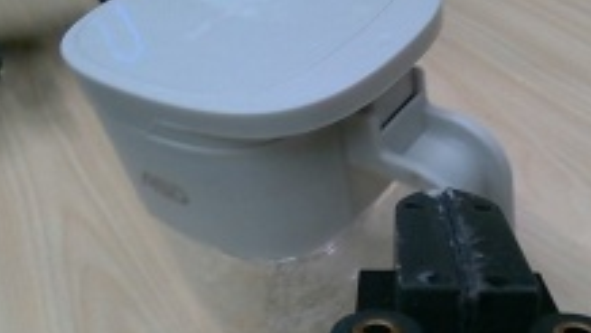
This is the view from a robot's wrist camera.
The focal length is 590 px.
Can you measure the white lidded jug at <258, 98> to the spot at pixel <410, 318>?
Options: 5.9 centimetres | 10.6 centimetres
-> 5.9 centimetres
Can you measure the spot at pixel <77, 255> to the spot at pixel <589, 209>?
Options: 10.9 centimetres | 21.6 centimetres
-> 21.6 centimetres
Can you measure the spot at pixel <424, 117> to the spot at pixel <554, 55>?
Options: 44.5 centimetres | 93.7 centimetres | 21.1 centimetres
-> 21.1 centimetres
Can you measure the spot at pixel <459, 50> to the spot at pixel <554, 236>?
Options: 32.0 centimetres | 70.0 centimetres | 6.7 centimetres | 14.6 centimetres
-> 14.6 centimetres
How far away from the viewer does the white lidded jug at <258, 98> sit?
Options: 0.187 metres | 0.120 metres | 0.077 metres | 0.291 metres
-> 0.120 metres
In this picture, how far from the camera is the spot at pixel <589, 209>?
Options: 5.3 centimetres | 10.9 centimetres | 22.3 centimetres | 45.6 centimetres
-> 22.3 centimetres
